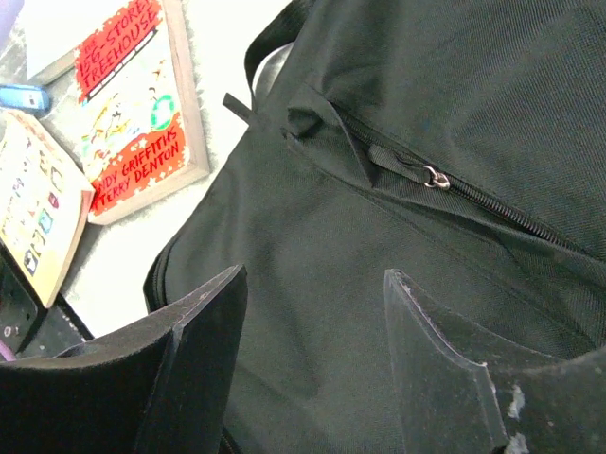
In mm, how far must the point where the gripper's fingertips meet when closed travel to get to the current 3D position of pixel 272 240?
120

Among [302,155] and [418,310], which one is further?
[302,155]

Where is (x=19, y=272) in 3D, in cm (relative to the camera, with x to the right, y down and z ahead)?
(-29.9, 4.9, 45.1)

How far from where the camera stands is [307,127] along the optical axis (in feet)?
0.86

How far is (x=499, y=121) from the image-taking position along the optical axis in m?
0.19

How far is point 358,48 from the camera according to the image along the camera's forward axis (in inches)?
9.91

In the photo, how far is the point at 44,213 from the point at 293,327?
0.31 m

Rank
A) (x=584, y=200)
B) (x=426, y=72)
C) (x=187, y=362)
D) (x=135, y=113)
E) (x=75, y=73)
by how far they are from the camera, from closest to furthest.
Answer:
(x=187, y=362)
(x=584, y=200)
(x=426, y=72)
(x=135, y=113)
(x=75, y=73)

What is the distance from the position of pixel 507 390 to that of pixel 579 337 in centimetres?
19.1

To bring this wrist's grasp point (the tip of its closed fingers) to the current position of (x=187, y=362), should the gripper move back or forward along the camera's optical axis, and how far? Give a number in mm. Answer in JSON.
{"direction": "back", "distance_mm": 60}

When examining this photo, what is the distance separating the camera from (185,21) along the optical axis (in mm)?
397

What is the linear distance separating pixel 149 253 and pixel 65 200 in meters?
0.10

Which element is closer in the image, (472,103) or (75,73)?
(472,103)

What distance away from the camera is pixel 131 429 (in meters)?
0.07

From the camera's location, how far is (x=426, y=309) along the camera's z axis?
99mm

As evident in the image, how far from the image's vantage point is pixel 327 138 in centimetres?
26.1

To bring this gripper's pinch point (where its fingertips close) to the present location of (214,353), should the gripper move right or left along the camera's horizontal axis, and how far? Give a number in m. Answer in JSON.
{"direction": "left", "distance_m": 0.027}

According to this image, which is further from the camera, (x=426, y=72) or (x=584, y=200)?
(x=426, y=72)

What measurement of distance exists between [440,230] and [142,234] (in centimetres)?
26.6

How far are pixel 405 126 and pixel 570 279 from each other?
0.12 metres

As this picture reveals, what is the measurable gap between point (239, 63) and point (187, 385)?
320 millimetres

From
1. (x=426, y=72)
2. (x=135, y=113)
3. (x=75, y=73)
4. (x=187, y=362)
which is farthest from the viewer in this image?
(x=75, y=73)

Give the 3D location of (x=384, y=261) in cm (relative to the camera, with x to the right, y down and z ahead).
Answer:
(5.0, 2.1, 24.5)

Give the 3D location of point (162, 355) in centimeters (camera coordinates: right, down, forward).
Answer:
(-2.6, 2.4, 7.7)

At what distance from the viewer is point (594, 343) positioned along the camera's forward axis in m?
0.18

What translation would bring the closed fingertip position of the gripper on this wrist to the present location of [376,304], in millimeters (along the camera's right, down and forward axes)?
(40, 28, 92)

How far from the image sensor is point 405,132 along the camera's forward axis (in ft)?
0.77
